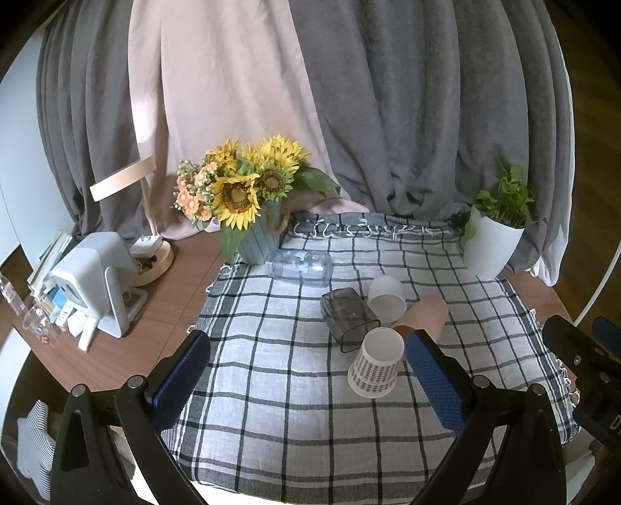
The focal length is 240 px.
I want to know how far the point at (299, 215) is from the point at (312, 320). Answer in m. Answer in a sentence.

I get 0.317 m.

Say the depth of the point at (271, 98). Answer in m. Tell me briefly.

0.434 m, roughly.

What distance is the point at (312, 320) from the camera at in m? Answer in a sentence.

I'd estimate 0.411 m.

